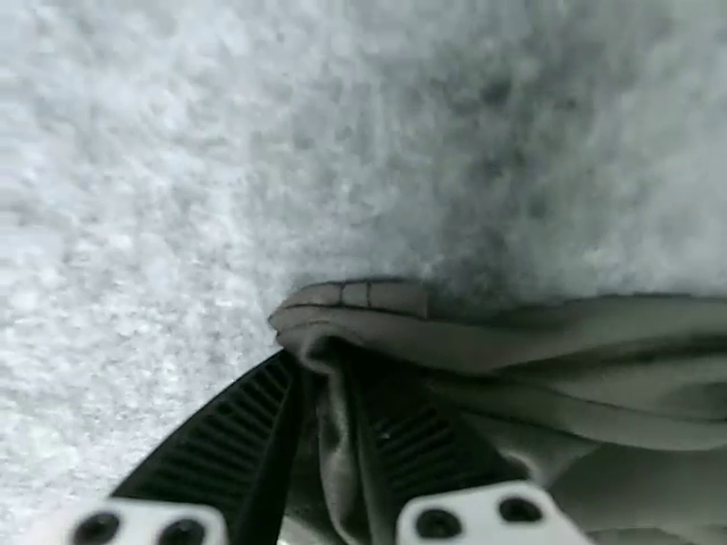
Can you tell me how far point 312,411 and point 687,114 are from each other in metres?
0.100

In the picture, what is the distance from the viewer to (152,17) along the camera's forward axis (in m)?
0.079

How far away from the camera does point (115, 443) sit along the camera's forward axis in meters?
0.148

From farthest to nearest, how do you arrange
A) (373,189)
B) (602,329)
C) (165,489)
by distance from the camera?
(602,329) → (373,189) → (165,489)

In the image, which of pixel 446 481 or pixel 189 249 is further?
pixel 189 249

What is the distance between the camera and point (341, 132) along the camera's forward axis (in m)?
0.093

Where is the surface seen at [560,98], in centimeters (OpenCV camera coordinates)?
(3.8, -3.0, 9.3)

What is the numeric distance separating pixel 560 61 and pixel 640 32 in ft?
0.045

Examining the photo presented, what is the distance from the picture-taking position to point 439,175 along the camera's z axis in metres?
0.101

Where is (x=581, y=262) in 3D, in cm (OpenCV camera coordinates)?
(5.4, -0.1, 12.1)

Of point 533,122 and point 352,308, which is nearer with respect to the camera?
point 533,122

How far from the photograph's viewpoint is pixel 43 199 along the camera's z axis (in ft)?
0.317

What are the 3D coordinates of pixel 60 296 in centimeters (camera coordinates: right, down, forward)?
(-6.2, 0.6, 11.2)

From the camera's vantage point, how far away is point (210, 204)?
0.100 meters

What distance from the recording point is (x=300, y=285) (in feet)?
0.381

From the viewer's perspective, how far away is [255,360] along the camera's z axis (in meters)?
0.131

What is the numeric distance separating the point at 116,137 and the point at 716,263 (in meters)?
0.136

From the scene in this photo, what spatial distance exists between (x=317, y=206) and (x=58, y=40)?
0.050 metres

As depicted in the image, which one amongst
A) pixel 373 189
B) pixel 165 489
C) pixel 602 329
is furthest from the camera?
pixel 602 329

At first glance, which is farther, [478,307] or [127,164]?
[478,307]

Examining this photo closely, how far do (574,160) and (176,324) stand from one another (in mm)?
93

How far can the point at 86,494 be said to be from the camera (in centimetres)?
16.4
